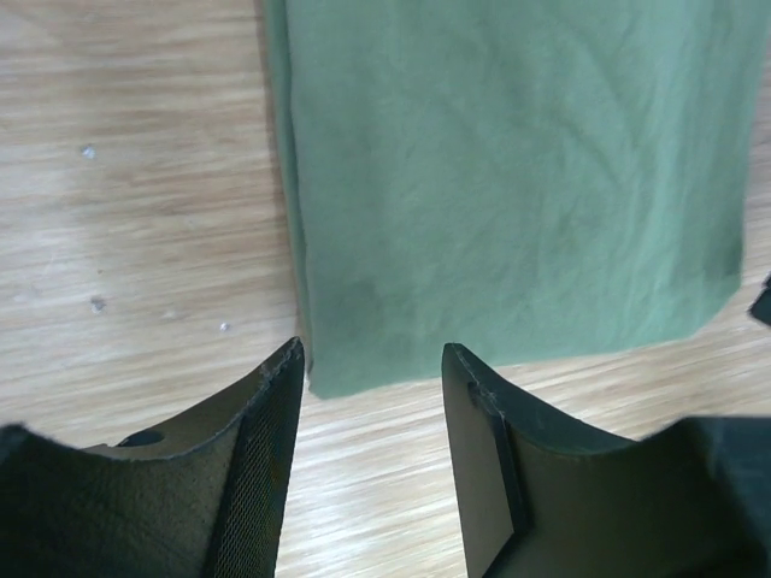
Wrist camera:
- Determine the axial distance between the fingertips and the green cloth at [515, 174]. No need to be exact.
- around 3 in
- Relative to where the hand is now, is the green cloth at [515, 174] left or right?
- right
